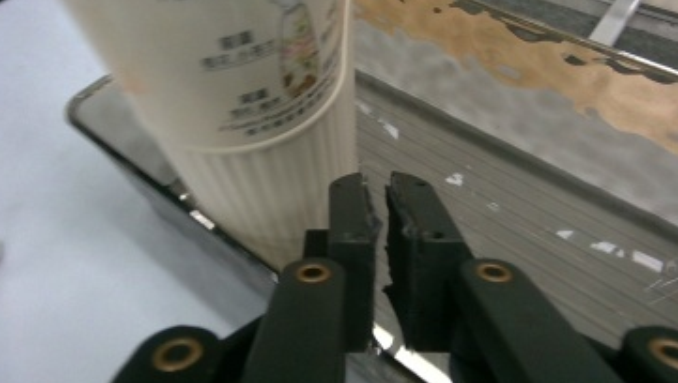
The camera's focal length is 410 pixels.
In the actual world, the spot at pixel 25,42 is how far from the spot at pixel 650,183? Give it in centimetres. 41.5 centimetres
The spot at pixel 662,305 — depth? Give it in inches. 7.1 inches
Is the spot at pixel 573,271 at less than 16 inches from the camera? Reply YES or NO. YES
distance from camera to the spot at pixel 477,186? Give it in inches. 8.6 inches
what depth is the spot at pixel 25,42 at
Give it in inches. 12.0 inches
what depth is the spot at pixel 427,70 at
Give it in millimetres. 231 millimetres
